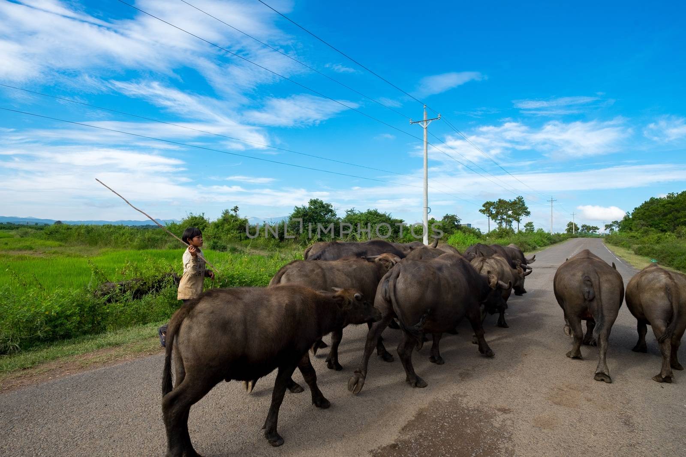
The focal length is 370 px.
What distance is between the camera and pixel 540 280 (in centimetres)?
1394

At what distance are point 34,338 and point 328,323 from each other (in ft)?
17.9

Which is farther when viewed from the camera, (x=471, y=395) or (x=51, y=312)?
(x=51, y=312)

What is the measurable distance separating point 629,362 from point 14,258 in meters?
20.8

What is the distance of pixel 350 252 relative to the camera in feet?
29.4

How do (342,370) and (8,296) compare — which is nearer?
(342,370)

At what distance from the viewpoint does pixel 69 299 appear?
22.4ft

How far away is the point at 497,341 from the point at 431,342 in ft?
3.91

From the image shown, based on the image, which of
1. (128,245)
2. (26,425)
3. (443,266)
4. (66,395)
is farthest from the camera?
(128,245)

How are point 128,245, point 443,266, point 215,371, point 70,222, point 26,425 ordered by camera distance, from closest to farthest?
point 215,371 < point 26,425 < point 443,266 < point 128,245 < point 70,222

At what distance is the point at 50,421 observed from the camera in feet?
12.7

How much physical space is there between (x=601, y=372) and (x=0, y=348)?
883 centimetres

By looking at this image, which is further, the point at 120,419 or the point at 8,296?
the point at 8,296

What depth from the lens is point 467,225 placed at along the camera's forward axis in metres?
39.0

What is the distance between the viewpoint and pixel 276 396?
370 centimetres

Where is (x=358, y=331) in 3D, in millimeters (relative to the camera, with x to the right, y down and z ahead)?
(321, 2108, 7602)

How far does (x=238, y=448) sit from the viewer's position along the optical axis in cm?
347

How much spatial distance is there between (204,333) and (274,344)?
2.14 ft

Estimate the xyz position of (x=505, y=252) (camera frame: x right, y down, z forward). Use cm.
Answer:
(481, 71, 1100)

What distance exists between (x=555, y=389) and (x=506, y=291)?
354 cm

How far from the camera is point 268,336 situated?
346 centimetres

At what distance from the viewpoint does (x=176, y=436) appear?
315 centimetres

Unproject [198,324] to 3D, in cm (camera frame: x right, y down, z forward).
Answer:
(-126, 83, 323)
